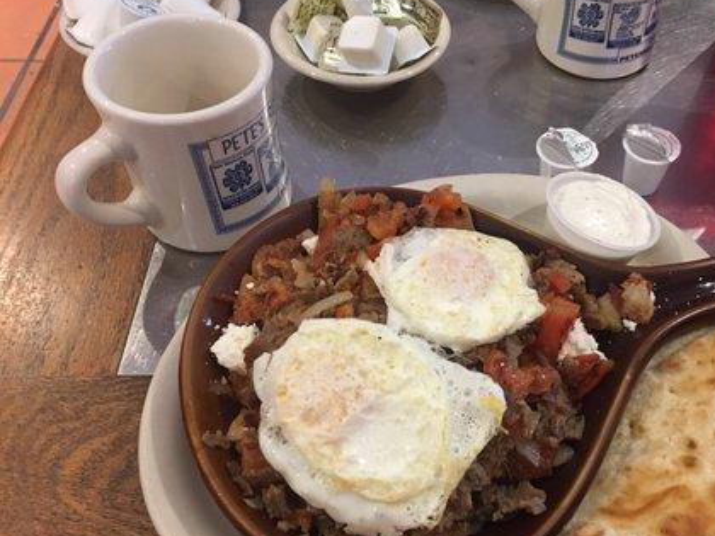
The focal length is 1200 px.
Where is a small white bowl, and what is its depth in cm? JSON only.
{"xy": [354, 80], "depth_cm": 71.6}
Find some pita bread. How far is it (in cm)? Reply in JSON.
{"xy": [690, 456], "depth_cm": 53.7}
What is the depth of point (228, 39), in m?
0.62
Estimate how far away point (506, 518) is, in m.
0.52
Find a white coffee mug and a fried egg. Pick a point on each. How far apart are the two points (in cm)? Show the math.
White coffee mug: pixel (181, 131), depth ≈ 56.8 cm
Fried egg: pixel (371, 422), depth ≈ 51.1 cm
Difference in the image plane ≈ 16.1 cm
Depth difference = 56.8 - 51.1 = 5.7 cm
Straight-line distance = sqrt(difference in the image plane^2 + depth difference^2) = sqrt(16.1^2 + 5.7^2) = 17.1 cm
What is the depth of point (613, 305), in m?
0.57
